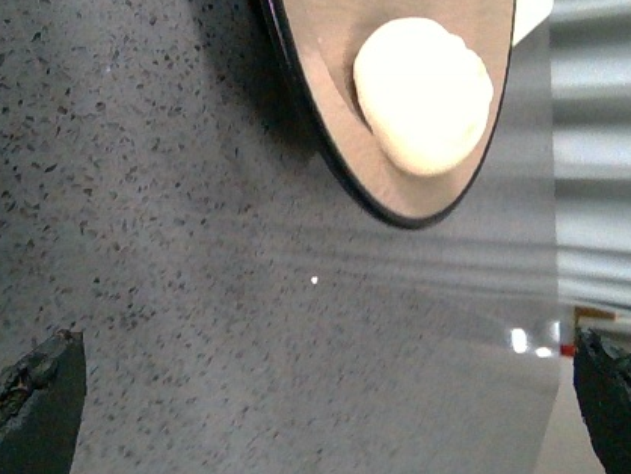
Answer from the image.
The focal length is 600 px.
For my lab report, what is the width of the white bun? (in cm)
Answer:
5.4
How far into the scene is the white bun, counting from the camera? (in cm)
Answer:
19.8
